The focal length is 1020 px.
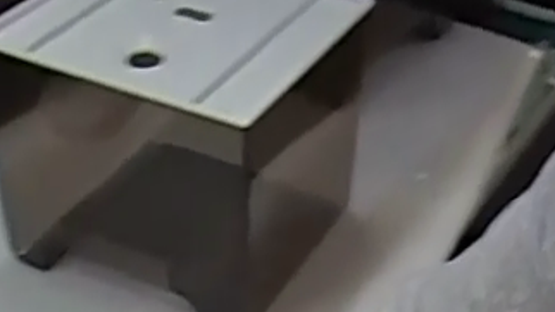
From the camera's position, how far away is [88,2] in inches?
21.31

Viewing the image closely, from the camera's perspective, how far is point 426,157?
2.134ft

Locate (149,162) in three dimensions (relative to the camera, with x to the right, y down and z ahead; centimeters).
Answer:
(-8.0, 0.4, 63.0)

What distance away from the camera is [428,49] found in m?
0.79

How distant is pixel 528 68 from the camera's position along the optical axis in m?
0.80

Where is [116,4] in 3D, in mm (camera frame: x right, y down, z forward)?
(-86, -81, 541)

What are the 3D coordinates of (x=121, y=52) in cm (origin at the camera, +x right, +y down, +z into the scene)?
(-7.8, -5.1, 50.3)

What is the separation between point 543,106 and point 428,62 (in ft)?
0.30

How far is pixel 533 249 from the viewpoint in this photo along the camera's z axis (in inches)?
12.81

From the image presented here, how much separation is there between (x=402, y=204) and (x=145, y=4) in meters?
0.20

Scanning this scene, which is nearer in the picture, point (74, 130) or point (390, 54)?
point (74, 130)

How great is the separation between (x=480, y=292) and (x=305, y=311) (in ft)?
0.72

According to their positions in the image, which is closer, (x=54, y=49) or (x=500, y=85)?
(x=54, y=49)

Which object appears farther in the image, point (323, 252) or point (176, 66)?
point (323, 252)

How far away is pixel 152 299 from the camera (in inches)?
20.89

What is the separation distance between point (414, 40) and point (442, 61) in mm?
33

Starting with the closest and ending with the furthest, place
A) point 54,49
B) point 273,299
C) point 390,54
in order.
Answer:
point 54,49, point 273,299, point 390,54

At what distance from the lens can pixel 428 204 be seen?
62.8 centimetres

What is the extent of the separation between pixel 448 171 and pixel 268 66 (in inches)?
8.43

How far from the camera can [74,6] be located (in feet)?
1.77

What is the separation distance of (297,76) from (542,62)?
380 mm

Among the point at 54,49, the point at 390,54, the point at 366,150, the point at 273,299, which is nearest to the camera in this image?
the point at 54,49

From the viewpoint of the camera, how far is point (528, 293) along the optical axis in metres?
0.32
